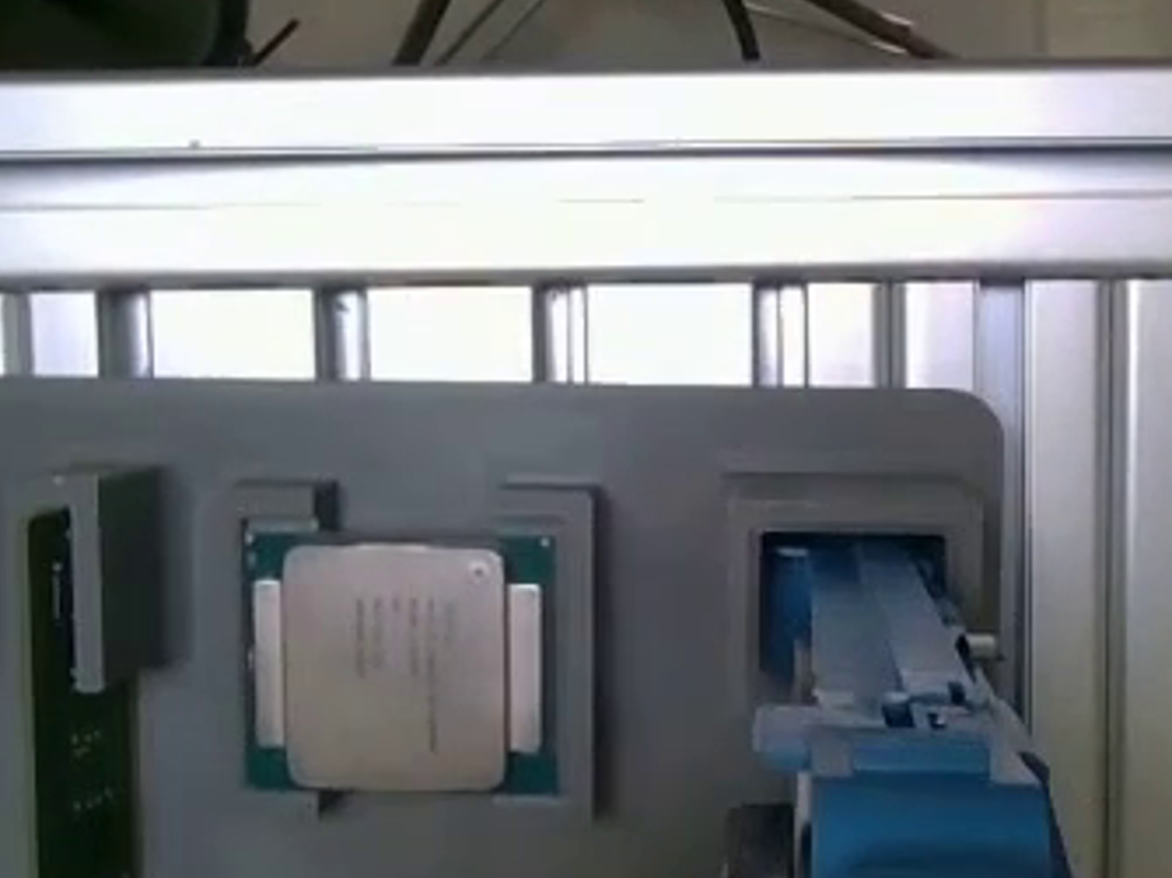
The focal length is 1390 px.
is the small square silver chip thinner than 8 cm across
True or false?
True.
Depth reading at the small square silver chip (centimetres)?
~23.3 cm.
